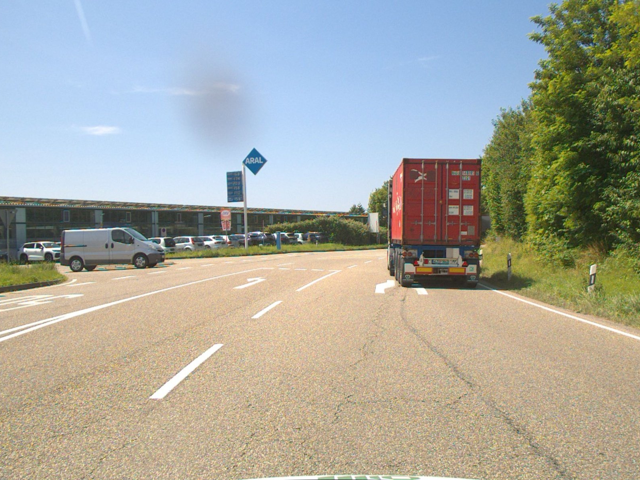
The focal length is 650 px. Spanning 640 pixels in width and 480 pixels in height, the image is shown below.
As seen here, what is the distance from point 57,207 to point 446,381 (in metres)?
55.6

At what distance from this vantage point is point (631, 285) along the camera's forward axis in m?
16.5

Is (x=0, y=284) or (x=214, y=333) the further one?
(x=0, y=284)

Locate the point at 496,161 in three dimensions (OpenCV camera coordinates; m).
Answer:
(11.90, -5.06, 43.21)

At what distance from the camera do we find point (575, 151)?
73.0ft

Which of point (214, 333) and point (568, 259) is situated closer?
point (214, 333)

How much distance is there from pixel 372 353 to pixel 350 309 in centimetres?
538

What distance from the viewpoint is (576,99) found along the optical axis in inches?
854

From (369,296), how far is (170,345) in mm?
8897

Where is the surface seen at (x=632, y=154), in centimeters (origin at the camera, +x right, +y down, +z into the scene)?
(890, -233, 1818)

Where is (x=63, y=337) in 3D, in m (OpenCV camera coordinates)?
(-3.77, 1.36, 9.57)

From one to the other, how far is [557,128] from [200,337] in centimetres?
1675

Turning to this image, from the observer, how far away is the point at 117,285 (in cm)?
1999

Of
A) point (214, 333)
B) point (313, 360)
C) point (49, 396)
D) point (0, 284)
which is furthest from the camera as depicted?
point (0, 284)

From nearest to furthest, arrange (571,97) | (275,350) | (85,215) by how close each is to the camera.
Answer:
(275,350) → (571,97) → (85,215)

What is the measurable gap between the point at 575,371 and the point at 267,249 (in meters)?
46.2

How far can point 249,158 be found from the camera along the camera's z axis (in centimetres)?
5138

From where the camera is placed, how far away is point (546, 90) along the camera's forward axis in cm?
2297

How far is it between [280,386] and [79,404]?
6.32 ft

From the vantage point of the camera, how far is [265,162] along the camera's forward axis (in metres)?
51.1

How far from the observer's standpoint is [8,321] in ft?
36.7

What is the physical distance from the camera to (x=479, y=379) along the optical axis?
708cm

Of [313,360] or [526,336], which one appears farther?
[526,336]
